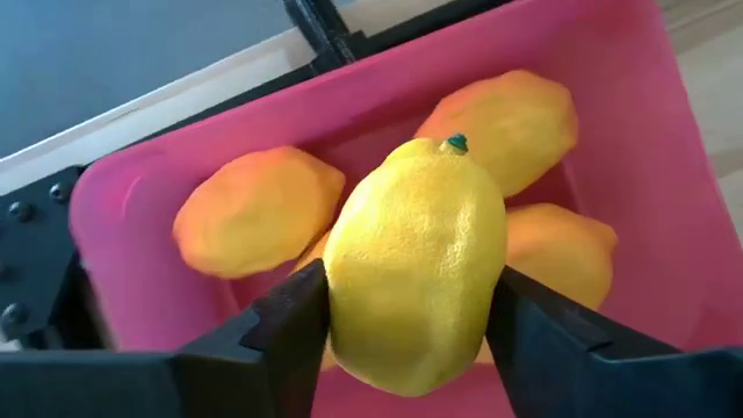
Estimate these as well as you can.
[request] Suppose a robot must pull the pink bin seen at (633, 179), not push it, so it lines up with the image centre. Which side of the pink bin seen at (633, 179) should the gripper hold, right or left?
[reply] left
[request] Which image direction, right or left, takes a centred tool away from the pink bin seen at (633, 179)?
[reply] left
